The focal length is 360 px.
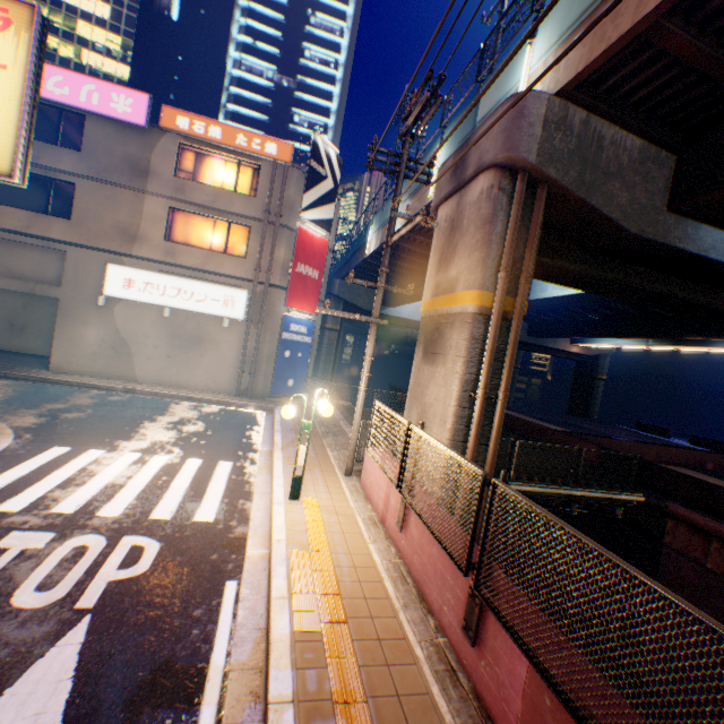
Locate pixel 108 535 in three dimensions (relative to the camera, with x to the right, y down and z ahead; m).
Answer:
(-3.98, 2.72, 5.67)

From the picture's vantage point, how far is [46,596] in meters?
4.32

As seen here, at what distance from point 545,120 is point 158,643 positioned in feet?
35.4

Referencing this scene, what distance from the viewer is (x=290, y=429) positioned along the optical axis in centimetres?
1331

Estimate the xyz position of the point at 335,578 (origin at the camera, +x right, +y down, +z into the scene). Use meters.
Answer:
(-0.38, 3.13, 5.24)

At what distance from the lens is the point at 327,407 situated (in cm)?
727

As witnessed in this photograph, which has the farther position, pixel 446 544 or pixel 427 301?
pixel 427 301

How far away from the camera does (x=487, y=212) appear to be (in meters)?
8.18

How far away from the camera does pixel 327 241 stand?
2073cm

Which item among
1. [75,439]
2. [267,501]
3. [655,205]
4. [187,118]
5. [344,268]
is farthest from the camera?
[344,268]

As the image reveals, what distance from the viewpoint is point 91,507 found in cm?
637

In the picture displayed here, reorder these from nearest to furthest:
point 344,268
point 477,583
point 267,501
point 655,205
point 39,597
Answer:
point 477,583
point 39,597
point 267,501
point 655,205
point 344,268

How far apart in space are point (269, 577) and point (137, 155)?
18963 mm

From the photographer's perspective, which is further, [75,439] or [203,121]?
[203,121]

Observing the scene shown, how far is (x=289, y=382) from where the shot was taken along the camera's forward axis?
20.0 metres

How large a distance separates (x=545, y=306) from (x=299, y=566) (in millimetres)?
21358

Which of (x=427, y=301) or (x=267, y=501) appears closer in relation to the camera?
(x=267, y=501)

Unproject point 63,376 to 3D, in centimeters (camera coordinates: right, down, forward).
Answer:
(-1287, 61, 1562)

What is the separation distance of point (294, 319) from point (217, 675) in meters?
16.9

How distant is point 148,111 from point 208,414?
1388 centimetres

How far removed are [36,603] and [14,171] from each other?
7.80m

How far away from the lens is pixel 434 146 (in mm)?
14133

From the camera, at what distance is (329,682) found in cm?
363
